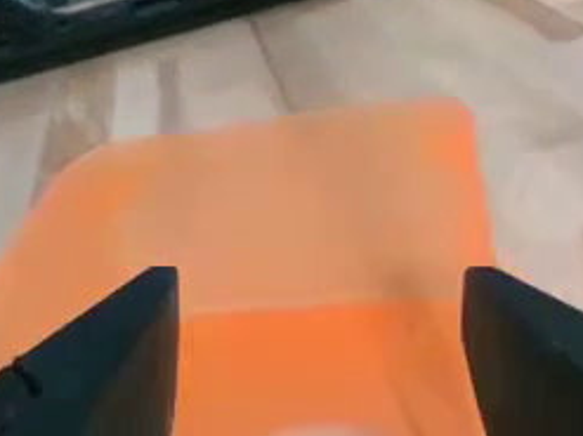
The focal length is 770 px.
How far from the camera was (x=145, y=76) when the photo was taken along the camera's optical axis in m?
0.509

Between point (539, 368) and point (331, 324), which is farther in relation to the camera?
point (331, 324)

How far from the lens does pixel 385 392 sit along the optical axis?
228 mm

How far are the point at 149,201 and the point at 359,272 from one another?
0.120 meters

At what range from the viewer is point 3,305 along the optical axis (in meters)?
0.306

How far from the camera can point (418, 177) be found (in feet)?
1.059

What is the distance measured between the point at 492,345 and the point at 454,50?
35.8 cm

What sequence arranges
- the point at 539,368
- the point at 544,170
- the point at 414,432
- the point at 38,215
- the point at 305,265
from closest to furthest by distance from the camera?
the point at 539,368 < the point at 414,432 < the point at 305,265 < the point at 544,170 < the point at 38,215

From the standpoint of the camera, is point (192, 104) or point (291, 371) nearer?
point (291, 371)

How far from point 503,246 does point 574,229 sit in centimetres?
2.5

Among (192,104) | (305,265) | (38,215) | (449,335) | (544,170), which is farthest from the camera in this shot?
(192,104)

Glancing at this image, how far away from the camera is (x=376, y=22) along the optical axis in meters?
0.496

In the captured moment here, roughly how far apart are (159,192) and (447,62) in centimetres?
17.5

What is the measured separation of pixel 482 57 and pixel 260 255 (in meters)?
0.193

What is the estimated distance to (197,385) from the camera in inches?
9.74

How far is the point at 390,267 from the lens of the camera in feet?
0.907

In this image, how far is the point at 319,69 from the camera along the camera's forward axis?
0.451 meters

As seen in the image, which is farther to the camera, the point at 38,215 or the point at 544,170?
the point at 38,215

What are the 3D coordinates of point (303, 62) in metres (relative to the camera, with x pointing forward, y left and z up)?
(0.468, -0.007, 0.095)

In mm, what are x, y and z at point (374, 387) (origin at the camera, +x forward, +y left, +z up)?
(231, -24, -50)

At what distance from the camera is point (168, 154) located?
388 millimetres

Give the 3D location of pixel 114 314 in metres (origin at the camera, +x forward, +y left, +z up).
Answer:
(0.089, 0.021, -0.011)

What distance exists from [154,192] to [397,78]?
0.487 ft
